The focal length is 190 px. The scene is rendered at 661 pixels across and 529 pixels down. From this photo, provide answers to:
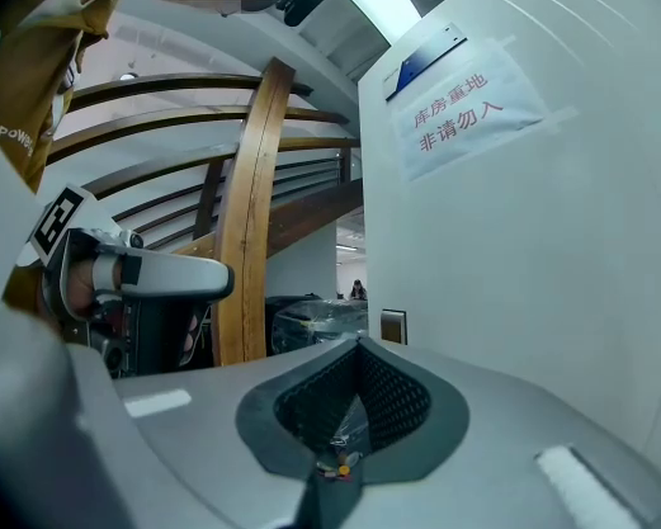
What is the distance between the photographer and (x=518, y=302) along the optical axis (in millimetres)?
190

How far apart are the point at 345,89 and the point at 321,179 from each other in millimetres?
1694

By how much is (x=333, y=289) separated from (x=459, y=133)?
2.750m

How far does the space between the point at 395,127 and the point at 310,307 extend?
1.034 m

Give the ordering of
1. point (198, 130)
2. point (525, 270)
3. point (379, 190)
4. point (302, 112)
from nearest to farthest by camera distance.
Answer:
1. point (525, 270)
2. point (379, 190)
3. point (302, 112)
4. point (198, 130)

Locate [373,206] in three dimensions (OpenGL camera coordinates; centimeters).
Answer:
(11.0, 15.2, -47.3)

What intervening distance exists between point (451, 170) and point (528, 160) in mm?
135

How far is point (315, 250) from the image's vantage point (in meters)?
2.762

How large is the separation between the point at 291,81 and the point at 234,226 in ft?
2.541

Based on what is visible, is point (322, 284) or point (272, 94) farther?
point (322, 284)

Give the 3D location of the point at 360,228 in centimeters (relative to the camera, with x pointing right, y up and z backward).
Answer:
(53.1, 62.8, -330.9)

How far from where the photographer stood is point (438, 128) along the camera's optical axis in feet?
0.961

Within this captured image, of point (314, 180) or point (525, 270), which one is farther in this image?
point (314, 180)

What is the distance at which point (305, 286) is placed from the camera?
2.606 meters

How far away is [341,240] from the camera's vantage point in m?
3.364

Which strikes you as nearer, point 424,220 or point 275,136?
point 424,220

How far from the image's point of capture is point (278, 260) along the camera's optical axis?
7.848 feet

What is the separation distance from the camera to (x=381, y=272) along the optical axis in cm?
44.4

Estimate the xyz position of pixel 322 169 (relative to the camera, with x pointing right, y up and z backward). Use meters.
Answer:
(-0.137, 1.358, -2.574)

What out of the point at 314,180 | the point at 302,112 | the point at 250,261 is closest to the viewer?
the point at 250,261

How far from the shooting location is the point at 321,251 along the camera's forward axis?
111.59 inches

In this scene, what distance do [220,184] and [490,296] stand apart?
2.192 m

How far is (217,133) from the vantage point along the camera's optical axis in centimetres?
162.7
